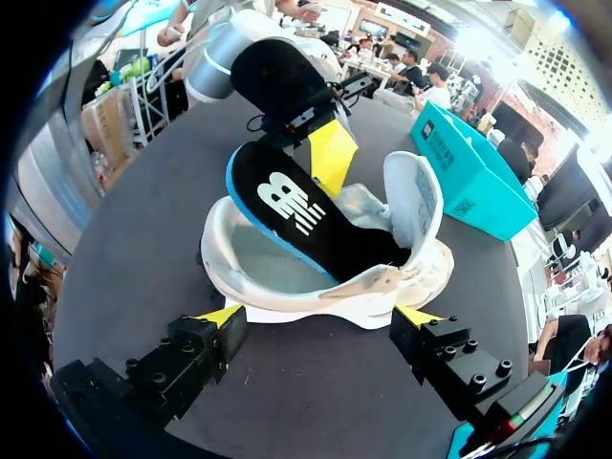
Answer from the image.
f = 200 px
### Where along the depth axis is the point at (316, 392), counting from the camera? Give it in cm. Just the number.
15.9

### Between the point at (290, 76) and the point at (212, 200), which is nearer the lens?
point at (290, 76)

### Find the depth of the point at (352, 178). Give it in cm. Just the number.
34.0

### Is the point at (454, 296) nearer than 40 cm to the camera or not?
yes

